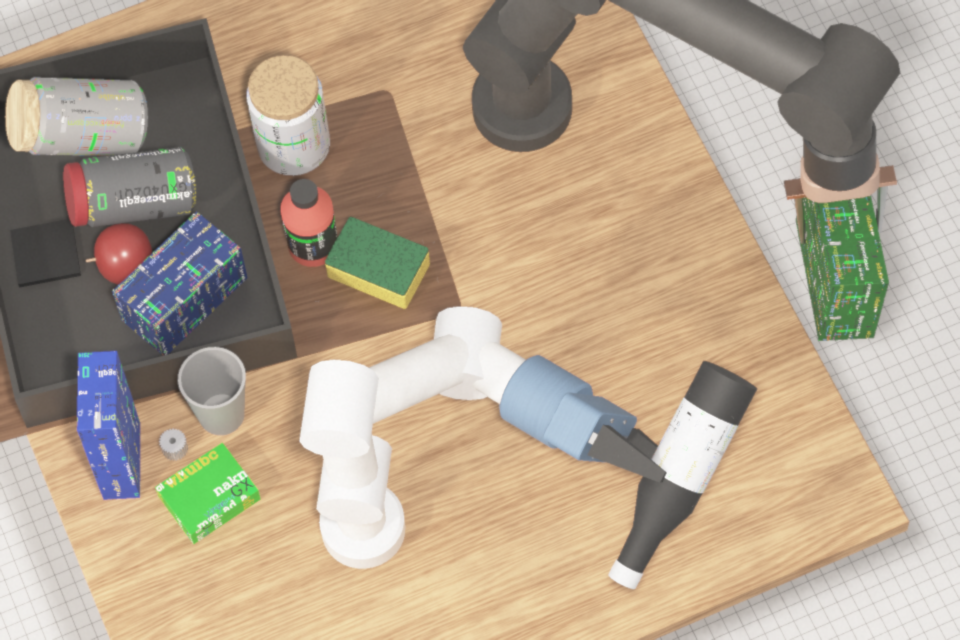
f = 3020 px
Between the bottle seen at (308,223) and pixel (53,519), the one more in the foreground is the bottle seen at (308,223).
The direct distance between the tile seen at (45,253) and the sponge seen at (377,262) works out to 1.2 ft.
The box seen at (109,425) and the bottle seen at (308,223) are 1.1 ft apart.
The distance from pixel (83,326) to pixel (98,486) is 0.7 ft.
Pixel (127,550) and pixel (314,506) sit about 0.7 ft from each other.
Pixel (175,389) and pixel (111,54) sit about 1.3 ft from each other.
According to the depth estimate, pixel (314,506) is 10.5 ft from the camera.
